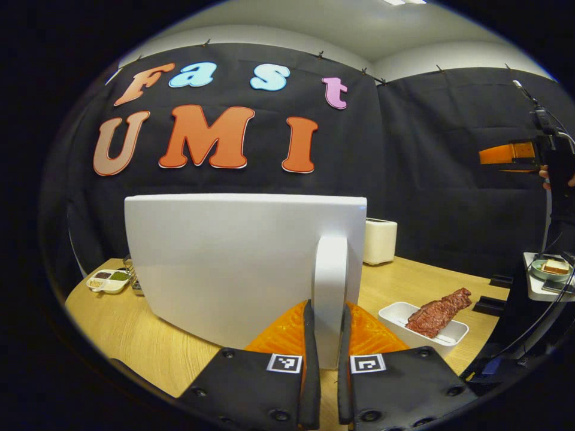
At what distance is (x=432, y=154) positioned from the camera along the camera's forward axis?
76.9 centimetres

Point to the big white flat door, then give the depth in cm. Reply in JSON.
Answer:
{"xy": [228, 257], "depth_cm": 15.0}

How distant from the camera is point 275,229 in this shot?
0.455 feet

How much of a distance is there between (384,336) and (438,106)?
1310mm

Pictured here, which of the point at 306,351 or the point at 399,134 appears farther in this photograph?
the point at 399,134

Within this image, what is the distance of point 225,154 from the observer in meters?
0.708

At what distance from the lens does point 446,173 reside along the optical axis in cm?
70.4

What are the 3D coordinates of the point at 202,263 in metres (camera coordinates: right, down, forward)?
(-0.078, 0.047, 0.156)

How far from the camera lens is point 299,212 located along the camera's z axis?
5.28 inches

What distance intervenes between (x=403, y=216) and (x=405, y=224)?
52 mm

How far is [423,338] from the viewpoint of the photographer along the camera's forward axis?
159 millimetres

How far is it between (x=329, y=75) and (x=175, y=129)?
89.8 cm

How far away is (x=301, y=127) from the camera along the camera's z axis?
2.683ft

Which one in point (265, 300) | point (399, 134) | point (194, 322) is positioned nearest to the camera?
point (265, 300)

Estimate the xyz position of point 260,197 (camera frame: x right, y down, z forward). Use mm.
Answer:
(-20, -15, 140)

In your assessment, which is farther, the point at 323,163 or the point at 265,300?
the point at 323,163

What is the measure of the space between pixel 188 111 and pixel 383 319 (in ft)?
3.157

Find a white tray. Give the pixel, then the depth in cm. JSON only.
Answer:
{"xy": [395, 315], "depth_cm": 26.2}

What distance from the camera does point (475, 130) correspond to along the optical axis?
20.50 inches
